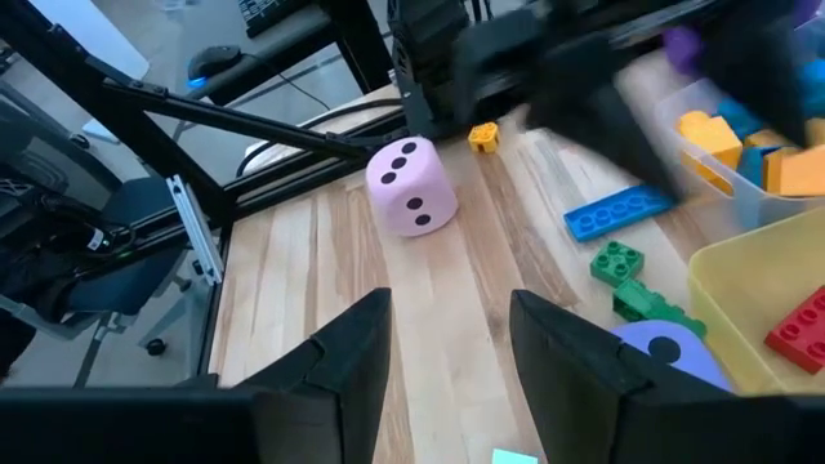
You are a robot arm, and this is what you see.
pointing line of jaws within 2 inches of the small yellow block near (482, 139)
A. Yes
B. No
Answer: B.
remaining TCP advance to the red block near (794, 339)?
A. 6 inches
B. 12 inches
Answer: A.
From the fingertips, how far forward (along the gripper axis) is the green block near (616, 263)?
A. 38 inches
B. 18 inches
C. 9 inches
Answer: C.
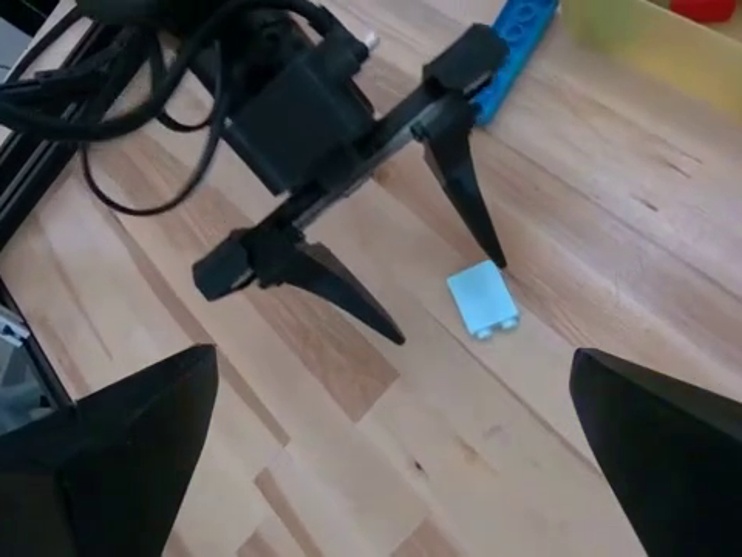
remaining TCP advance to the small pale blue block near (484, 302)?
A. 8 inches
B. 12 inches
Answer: A.
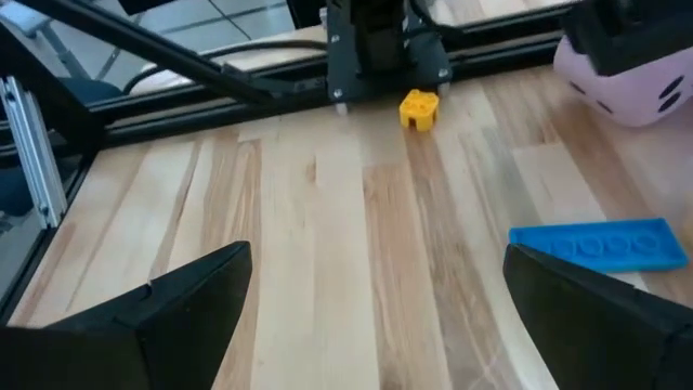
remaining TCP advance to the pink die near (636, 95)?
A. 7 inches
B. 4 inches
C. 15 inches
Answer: A.
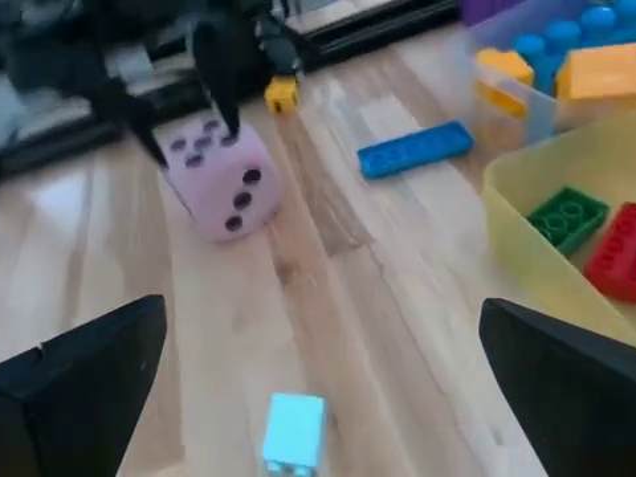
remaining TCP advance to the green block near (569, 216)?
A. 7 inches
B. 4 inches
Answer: A.
